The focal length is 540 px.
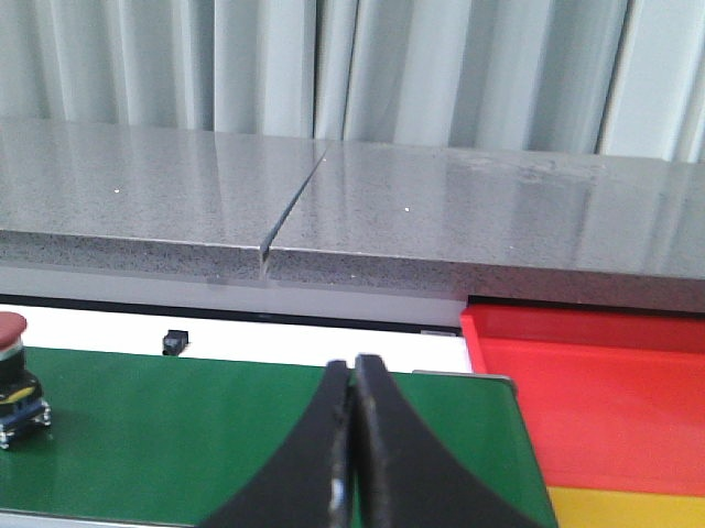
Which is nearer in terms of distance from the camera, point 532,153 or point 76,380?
point 76,380

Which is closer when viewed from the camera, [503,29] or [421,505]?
[421,505]

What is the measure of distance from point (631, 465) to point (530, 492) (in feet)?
0.545

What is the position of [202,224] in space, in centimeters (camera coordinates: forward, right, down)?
(62.1, -16.8, -3.0)

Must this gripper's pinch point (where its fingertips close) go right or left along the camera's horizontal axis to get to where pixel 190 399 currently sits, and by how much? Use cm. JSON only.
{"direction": "left", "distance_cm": 11.3}

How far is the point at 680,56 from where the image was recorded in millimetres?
1080

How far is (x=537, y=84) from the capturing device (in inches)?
46.97

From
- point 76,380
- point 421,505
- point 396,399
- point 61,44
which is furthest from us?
point 61,44

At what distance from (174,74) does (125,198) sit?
0.660m

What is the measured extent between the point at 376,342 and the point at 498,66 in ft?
2.796

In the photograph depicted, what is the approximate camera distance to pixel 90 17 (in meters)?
1.229

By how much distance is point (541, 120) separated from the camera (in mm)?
1231

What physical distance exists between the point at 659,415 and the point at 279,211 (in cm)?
45.8

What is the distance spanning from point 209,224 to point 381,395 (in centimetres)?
55.7

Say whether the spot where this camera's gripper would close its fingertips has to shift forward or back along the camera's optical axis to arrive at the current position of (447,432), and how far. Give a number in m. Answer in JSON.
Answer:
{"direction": "forward", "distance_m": 0.239}

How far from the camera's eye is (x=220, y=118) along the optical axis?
125.5 cm

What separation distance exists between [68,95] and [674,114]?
1326mm

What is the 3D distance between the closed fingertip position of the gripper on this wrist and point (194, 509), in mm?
224

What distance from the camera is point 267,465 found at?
74 mm

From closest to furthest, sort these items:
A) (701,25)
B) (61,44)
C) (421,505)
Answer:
(421,505), (701,25), (61,44)

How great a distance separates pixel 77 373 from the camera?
1.304 feet

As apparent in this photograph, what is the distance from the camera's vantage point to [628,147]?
1.150 m

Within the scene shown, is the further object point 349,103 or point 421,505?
point 349,103

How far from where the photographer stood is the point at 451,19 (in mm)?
1168

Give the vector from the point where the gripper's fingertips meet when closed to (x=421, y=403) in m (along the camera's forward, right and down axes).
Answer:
(0.265, 0.048, 0.075)

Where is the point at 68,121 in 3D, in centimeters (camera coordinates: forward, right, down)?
(122.4, -62.7, -29.0)

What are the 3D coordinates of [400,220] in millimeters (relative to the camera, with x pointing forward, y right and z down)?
(672, 64, -38)
